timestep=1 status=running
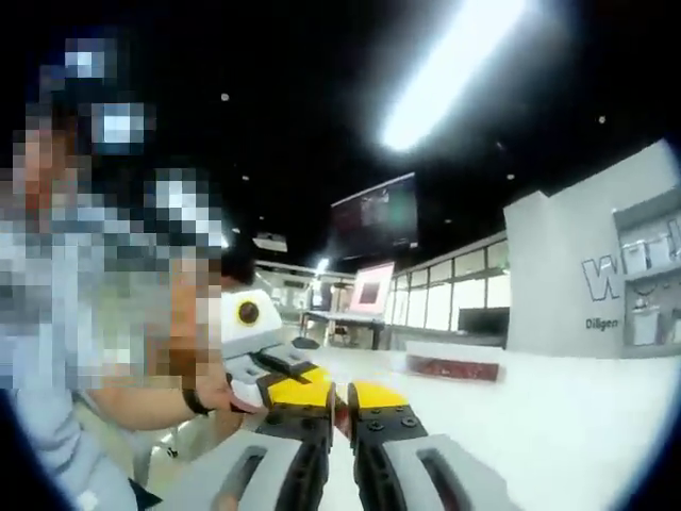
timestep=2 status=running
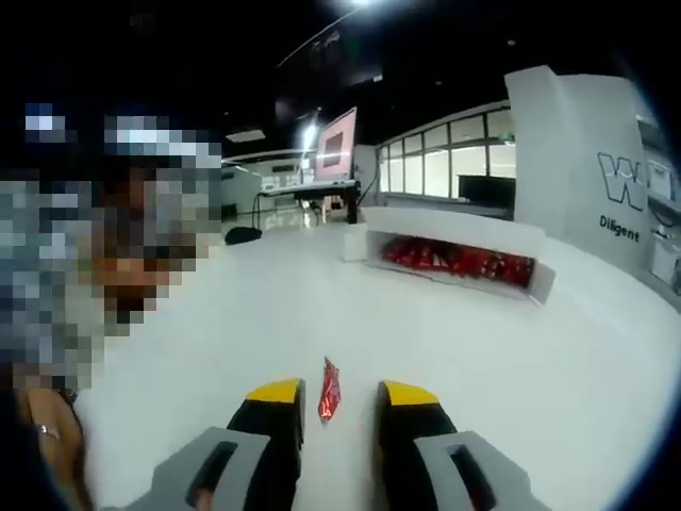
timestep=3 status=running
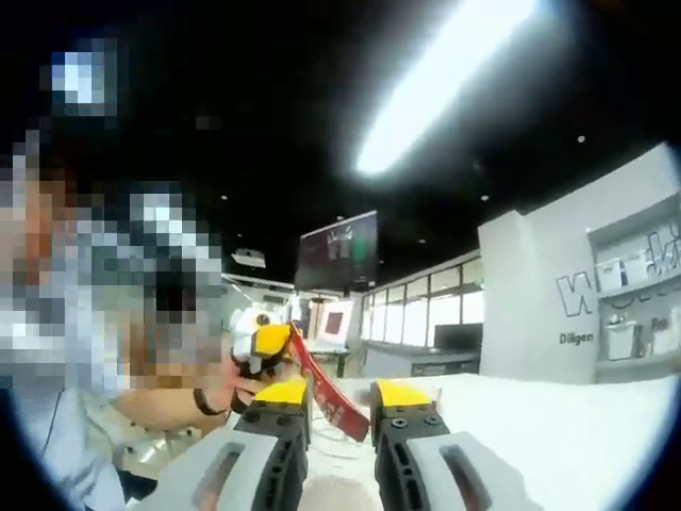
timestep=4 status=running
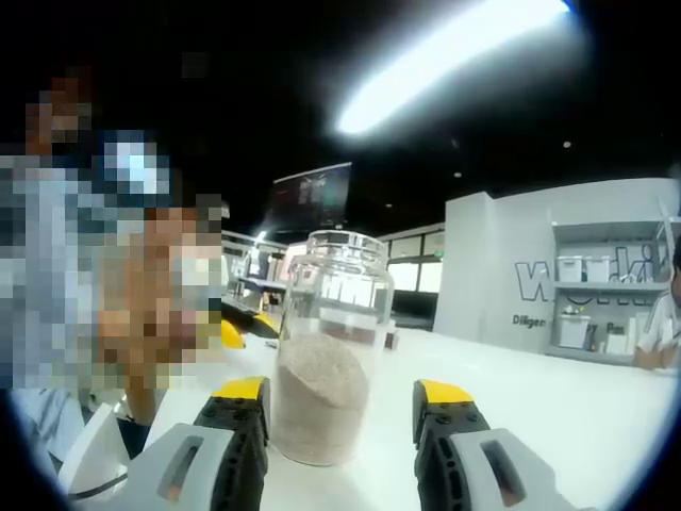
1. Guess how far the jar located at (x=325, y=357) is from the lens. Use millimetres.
119 millimeters.
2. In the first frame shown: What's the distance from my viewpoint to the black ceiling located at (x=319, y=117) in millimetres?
1860 millimeters.
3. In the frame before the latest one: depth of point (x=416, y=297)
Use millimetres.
5063 millimeters.
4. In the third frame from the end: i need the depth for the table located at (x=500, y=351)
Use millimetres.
139 millimeters.
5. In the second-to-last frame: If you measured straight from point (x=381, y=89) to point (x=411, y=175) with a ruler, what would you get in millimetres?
1123 millimeters.
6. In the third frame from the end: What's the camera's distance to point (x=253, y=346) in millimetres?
163 millimeters.
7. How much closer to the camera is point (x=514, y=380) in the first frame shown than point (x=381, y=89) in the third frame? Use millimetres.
1005 millimeters.
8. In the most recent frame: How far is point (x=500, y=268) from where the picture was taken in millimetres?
2293 millimeters.
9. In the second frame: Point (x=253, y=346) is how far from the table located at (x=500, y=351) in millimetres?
198 millimeters.
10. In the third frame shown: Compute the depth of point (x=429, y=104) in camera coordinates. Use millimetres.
1220 millimeters.
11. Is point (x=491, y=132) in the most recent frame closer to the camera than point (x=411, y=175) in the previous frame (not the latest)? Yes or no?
Yes.
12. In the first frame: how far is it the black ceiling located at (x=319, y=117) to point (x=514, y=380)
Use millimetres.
2441 millimeters.
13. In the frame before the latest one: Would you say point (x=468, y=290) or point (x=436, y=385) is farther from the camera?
Point (x=468, y=290).
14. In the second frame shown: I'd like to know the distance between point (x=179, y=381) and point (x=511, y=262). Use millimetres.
366 millimeters.
